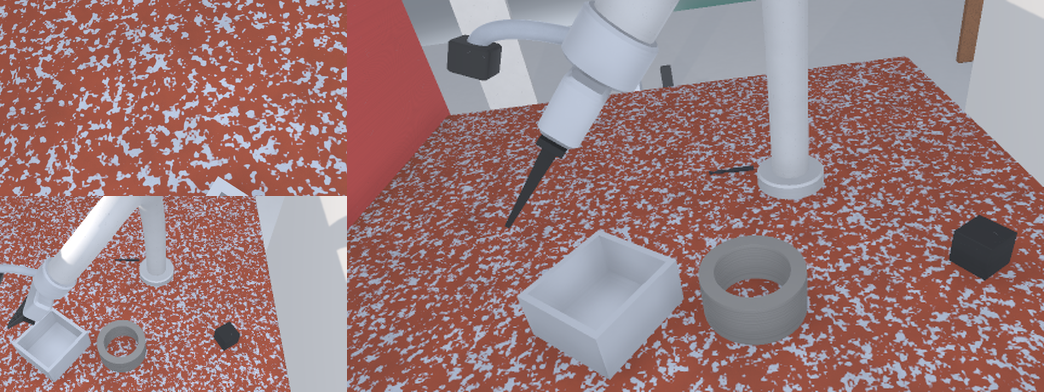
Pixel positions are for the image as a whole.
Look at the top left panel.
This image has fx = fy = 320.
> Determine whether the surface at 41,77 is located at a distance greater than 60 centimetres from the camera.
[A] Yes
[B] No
B
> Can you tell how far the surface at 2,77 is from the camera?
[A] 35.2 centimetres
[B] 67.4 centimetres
A
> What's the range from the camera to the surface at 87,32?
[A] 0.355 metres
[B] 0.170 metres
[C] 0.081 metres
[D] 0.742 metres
A
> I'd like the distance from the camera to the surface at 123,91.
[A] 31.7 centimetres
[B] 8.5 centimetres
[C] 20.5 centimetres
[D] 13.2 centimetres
A
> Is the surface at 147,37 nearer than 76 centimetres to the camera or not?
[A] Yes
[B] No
A
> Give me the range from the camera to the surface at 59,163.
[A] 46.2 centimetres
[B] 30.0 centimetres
B
